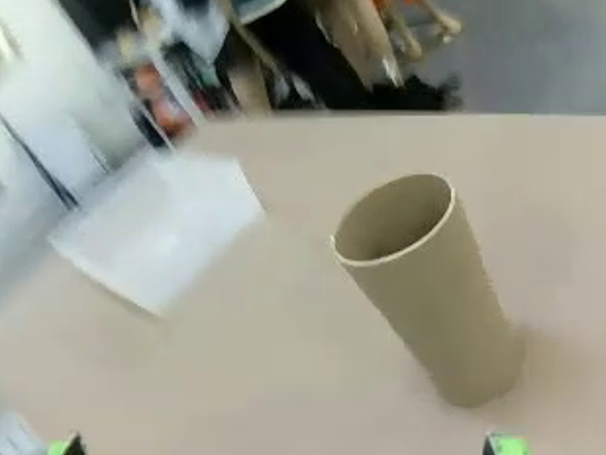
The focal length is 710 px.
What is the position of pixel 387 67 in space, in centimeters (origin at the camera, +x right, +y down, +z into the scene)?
(32.3, -61.0, 265.9)

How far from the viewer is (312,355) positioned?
632 mm

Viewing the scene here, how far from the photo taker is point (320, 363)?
0.620 metres

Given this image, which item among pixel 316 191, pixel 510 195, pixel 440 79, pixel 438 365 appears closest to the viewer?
pixel 438 365

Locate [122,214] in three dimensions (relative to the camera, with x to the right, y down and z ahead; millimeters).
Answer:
(-274, -20, 1057)

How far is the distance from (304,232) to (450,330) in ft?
1.216

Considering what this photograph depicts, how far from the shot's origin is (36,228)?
4143 millimetres

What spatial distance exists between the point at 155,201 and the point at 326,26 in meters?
1.718

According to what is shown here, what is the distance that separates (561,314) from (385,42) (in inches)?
88.12

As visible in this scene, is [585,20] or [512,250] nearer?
[512,250]

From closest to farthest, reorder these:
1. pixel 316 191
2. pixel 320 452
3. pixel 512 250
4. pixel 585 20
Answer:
pixel 320 452
pixel 512 250
pixel 316 191
pixel 585 20

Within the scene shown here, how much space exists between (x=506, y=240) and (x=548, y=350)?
141 mm

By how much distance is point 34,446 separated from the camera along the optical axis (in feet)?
3.259

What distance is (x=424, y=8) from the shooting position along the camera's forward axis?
3.187 m

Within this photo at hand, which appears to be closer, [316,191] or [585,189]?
[585,189]

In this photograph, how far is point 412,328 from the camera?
0.452 m

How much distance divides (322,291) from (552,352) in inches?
10.40

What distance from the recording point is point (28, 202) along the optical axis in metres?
4.126

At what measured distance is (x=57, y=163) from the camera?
4095mm

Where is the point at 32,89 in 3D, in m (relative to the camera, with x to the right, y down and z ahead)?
(-1.649, -0.854, 4.081)

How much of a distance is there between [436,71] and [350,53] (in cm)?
49.9

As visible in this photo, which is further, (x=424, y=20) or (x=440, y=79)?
(x=424, y=20)

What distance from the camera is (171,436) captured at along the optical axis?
2.112 ft
